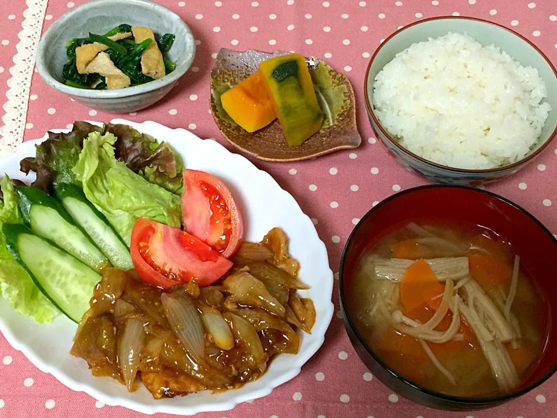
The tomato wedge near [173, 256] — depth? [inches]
Approx. 18.8 inches
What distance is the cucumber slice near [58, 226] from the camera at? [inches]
Approx. 19.0 inches
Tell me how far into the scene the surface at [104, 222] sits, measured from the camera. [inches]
Approx. 19.7 inches
